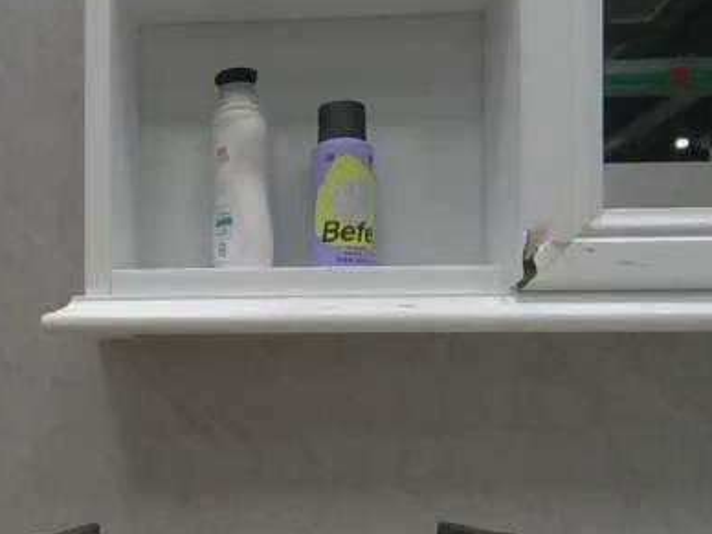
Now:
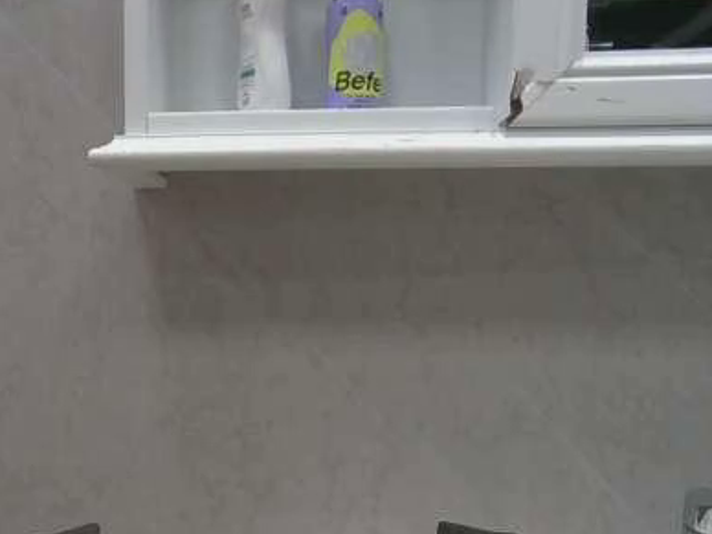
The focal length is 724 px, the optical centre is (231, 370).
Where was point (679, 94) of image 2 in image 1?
[710, 257]
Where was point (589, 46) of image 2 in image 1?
[606, 204]
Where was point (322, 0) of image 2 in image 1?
[304, 143]
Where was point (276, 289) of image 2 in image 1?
[258, 451]
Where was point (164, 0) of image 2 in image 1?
[132, 141]
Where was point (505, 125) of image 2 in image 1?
[517, 289]
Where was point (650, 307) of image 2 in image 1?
[678, 472]
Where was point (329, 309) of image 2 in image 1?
[319, 474]
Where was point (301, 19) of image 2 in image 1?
[282, 161]
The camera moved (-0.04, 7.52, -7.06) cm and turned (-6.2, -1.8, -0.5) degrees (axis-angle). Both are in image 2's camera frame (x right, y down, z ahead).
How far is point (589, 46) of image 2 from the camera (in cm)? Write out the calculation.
In image 1: (606, 204)
Lens distortion: small
Corrected for the turn = (606, 204) rotated by (6.2, 1.8, 0.5) degrees = (650, 119)
Shift in y = 119 - 46 = 73 px
Pixels from centre = 119 - 370 = -251 px
Depth = (focal length · move down - pixels from centre · move ahead) / shift = (724 · 7.52 - (-251) · (-7.06)) / 73 = (5444.48 - 1772.06) / 73 = 3672.42 / 73 = 50.3 cm
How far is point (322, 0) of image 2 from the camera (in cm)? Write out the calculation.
In image 1: (304, 143)
Lens distortion: small
Corrected for the turn = (304, 143) rotated by (6.2, 1.8, 0.5) degrees = (333, 53)
Shift in y = 53 - 0 = 53 px
Pixels from centre = 53 - 370 = -317 px
Depth = (focal length · move down - pixels from centre · move ahead) / shift = (724 · 7.52 - (-317) · (-7.06)) / 53 = (5444.48 - 2238.02) / 53 = 3206.46 / 53 = 60.5 cm
